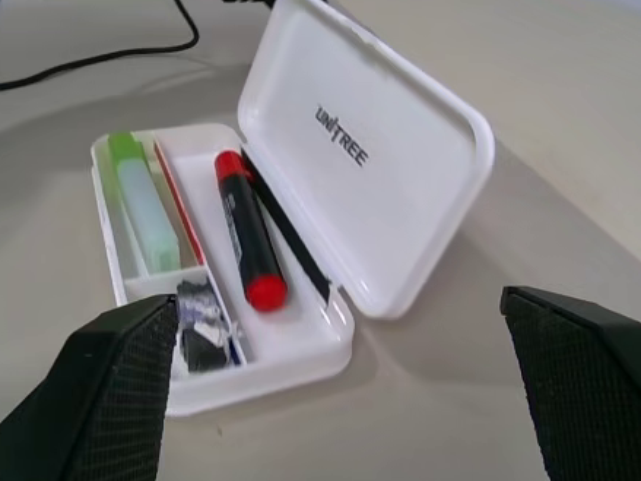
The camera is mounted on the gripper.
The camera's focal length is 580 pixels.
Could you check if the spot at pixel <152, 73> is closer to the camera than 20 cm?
No.
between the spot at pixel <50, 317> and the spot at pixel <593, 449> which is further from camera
The spot at pixel <50, 317>.
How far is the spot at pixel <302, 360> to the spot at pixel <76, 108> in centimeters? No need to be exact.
28 cm.
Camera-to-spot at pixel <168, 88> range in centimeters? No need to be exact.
42 cm.
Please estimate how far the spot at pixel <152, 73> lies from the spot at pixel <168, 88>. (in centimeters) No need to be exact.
3 cm.
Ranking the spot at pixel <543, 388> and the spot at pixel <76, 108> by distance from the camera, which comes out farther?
The spot at pixel <76, 108>.
